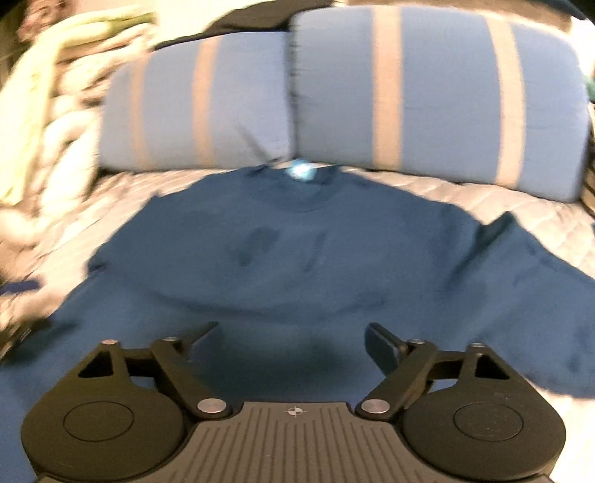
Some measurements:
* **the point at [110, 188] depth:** 59.3 cm
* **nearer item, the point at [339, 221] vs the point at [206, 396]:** The point at [206, 396]
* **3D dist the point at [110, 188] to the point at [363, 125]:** 61.8 cm
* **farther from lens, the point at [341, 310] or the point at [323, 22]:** The point at [323, 22]
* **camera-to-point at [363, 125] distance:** 41.2 cm
